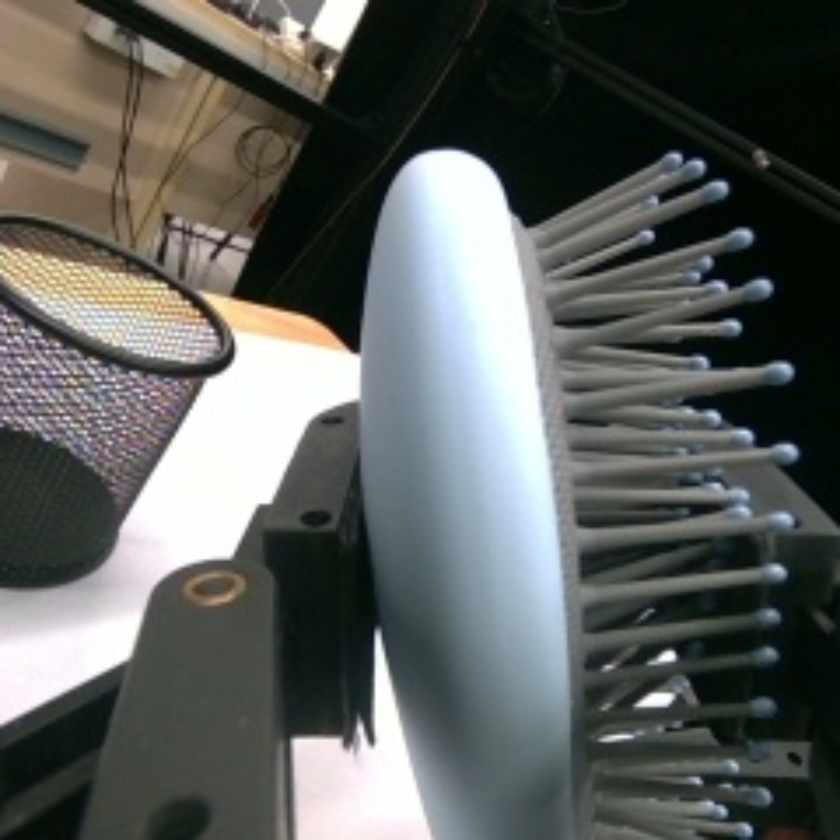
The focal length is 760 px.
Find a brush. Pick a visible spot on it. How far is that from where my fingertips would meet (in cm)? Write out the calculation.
Where the fingertips would meet: pixel (500, 470), depth ≈ 11.4 cm
Brush: pixel (561, 516), depth ≈ 7.3 cm
Ahead = object depth - fingertip depth = 7.3 - 11.4 = -4.1 cm
Right of the fingertips ≈ 0.2 cm
Down from the fingertips ≈ 0.2 cm
Straight-line distance = √(ahead² + right² + down²) = √((-4.1)² + 0.2² + 0.2²) = 4.1 cm
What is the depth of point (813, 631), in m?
0.08
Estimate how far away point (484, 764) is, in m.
0.07
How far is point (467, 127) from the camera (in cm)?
150.8
